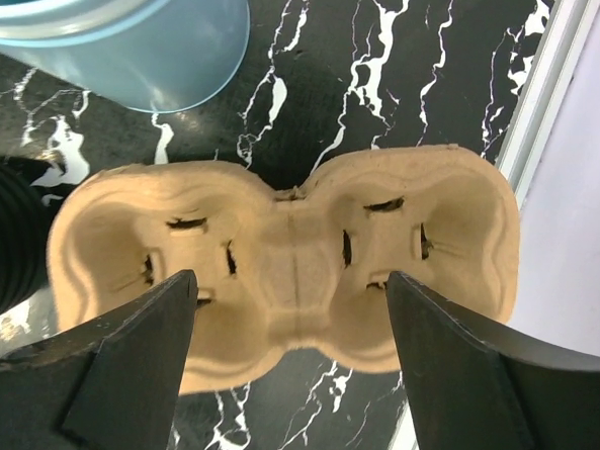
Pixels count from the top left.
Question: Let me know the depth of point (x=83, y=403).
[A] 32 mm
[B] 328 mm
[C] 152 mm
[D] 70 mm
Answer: D

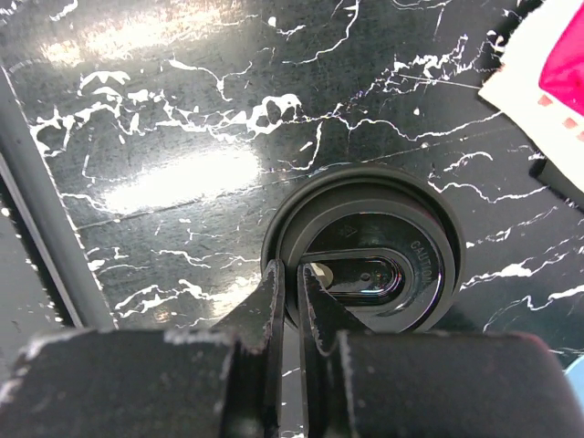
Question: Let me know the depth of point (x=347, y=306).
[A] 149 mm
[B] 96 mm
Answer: A

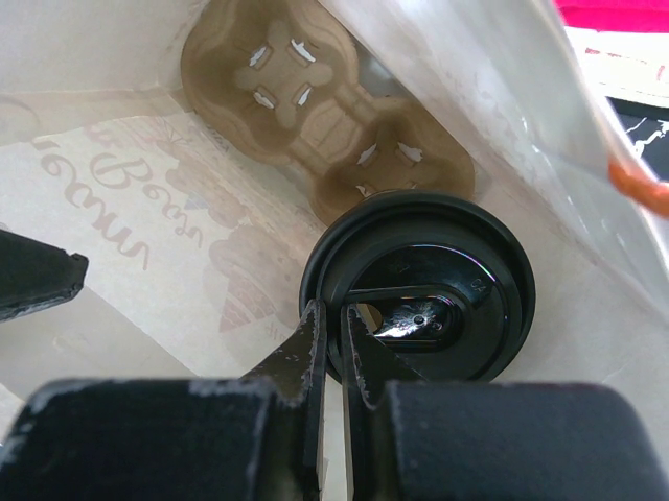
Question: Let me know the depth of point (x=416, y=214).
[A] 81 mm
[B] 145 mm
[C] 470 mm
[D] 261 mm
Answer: B

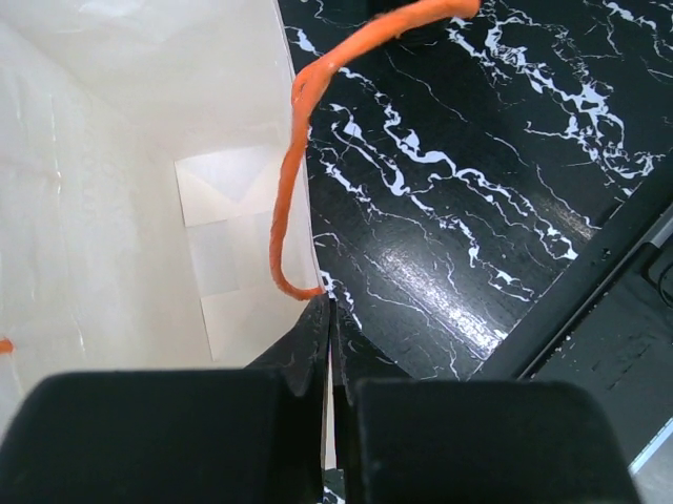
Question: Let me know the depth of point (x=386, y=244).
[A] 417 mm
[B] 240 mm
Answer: A

